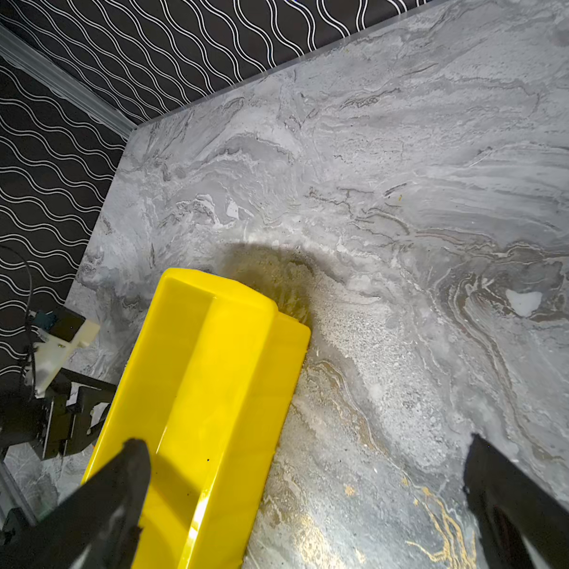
Question: What's the lateral misalignment of the bin near (214, 369) relative to the jaws?
1) right by 10.9 cm
2) left by 10.9 cm
Answer: 2) left by 10.9 cm

Question: what is distance of the bin near (214, 369) to the camera
1) 130.9 cm
2) 19.9 cm
3) 69.9 cm
4) 37.3 cm
Answer: 4) 37.3 cm

